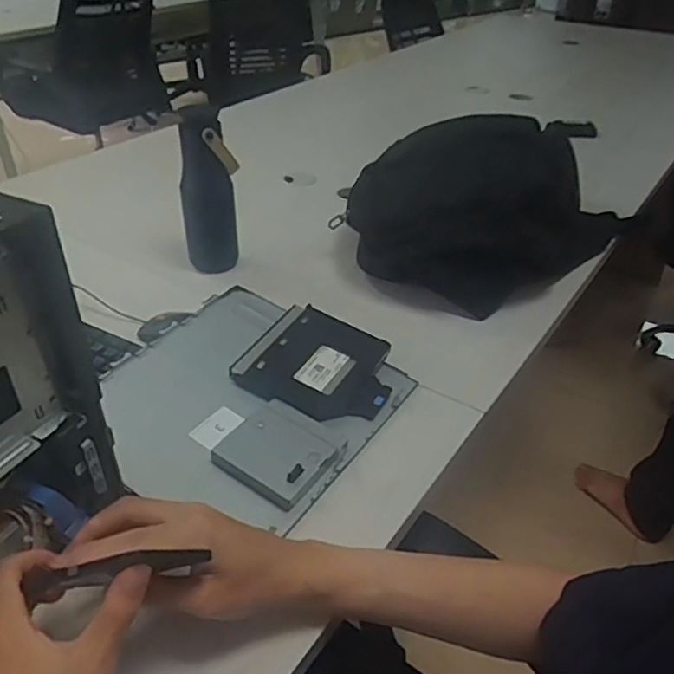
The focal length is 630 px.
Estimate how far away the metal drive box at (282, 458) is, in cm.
58.8
